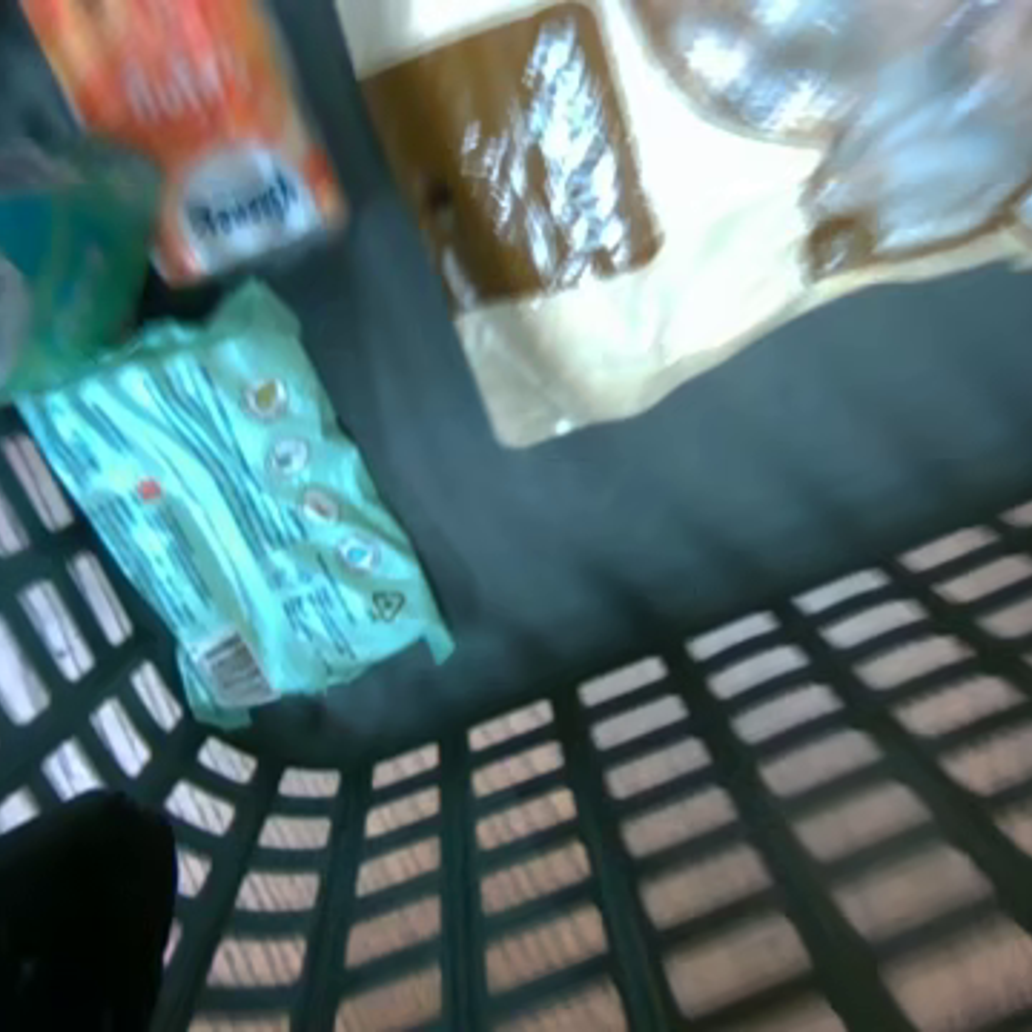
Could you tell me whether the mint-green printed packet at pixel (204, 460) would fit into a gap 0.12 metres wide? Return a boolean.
True
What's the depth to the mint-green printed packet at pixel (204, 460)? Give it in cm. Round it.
Approximately 25 centimetres.
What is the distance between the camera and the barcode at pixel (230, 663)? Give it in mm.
Approximately 266 millimetres.
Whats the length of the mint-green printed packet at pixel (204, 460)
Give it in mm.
Approximately 112 millimetres.
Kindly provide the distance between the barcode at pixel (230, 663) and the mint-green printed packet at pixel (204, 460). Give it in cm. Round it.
Approximately 6 centimetres.
